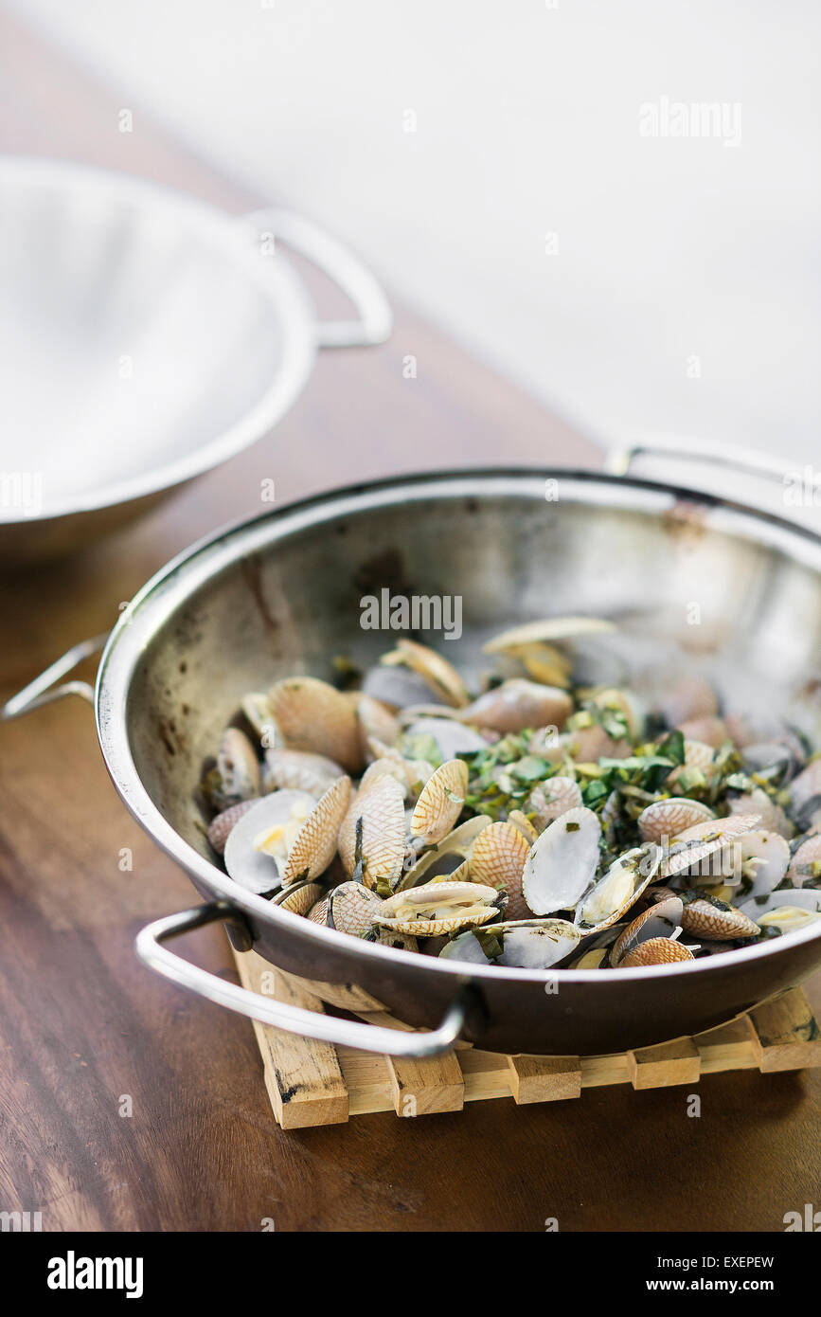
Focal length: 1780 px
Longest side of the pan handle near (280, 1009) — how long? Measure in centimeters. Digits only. 11.2
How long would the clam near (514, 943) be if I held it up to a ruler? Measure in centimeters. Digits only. 5.1
